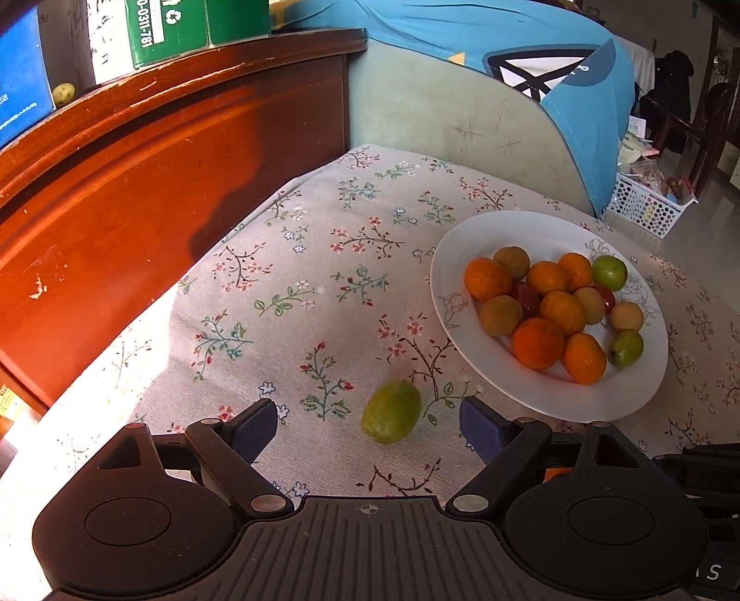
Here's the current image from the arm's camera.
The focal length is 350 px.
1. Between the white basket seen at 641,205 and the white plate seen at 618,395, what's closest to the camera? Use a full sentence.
In this photo, of the white basket seen at 641,205 and the white plate seen at 618,395, the one closer to the camera is the white plate.
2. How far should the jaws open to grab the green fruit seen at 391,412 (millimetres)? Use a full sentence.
Edge to edge, the green fruit seen at 391,412 spans 26 millimetres.
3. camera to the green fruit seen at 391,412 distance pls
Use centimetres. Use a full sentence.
The estimated depth of the green fruit seen at 391,412 from the camera is 16.7 centimetres.
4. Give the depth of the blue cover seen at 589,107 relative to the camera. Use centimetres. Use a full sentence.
Relative to the camera, the blue cover seen at 589,107 sits at a depth of 23.4 centimetres.
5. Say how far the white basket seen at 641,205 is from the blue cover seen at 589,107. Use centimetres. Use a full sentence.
The Euclidean distance from the white basket seen at 641,205 to the blue cover seen at 589,107 measures 98.1 centimetres.
